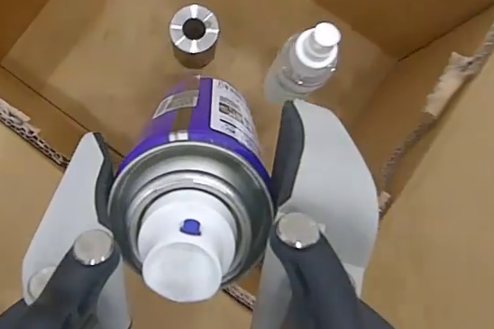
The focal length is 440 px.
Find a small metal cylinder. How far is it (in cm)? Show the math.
Location: (196, 29)
Edge pixels: (169, 36), (218, 36)
Apparent size = 218 - 169 = 49 px
Physical size: about 3.8 cm
Depth = focal length * physical size / apparent size = 440 * 3.8 / 49 = 34.1 cm
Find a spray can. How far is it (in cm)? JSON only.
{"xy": [191, 207], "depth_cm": 9.5}
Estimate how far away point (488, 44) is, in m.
0.241
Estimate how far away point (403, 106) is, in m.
0.294
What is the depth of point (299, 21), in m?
0.403
